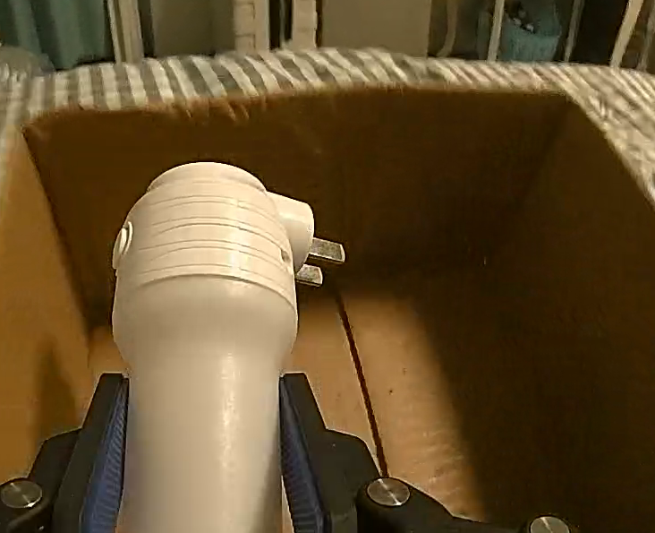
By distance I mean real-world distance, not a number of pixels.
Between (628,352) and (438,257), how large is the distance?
0.106 m

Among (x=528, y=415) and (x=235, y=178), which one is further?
(x=528, y=415)

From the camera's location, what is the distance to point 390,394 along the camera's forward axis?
0.234 metres

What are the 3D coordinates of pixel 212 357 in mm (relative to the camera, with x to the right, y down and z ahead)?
(-20, 16, 95)

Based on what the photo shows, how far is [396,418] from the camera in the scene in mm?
227

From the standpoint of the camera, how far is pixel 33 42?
5.679 ft

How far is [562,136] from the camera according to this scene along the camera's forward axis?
21.8 cm

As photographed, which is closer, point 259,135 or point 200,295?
point 200,295

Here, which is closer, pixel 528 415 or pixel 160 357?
pixel 160 357

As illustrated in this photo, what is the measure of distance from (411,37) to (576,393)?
68.70 inches

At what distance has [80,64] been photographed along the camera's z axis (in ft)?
6.111

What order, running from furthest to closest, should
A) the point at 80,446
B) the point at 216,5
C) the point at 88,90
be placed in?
1. the point at 216,5
2. the point at 88,90
3. the point at 80,446

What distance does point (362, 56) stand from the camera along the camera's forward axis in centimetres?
41.1

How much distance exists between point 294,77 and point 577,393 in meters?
0.281

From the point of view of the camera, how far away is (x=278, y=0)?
1.499m

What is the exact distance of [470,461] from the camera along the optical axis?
217 mm

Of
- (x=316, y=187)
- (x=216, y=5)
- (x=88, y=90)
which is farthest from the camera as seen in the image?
(x=216, y=5)

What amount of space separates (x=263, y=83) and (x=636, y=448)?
0.306 meters

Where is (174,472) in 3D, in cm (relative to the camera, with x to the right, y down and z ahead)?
(-2.3, 3.3, 8.1)

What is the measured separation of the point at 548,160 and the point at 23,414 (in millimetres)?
224

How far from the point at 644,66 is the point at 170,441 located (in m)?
2.511

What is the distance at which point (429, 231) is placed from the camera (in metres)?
0.251

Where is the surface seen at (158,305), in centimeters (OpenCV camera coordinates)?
(-3.1, 0.7, 9.7)
